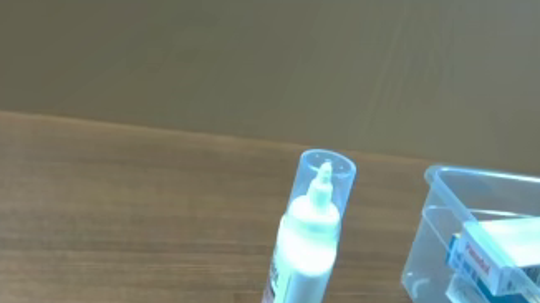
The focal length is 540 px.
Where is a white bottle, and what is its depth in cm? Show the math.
Location: (310, 226)
Edge pixels: (272, 262), (328, 275)
Apparent size = sqrt((328 - 272)^2 + (275 - 262)^2) = 57 px
Actual size: about 3.0 cm
Depth = focal length * actual size / apparent size = 540 * 3.0 / 57 = 28.4 cm
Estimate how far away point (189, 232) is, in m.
0.437
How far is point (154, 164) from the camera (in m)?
0.523
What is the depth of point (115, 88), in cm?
56.9
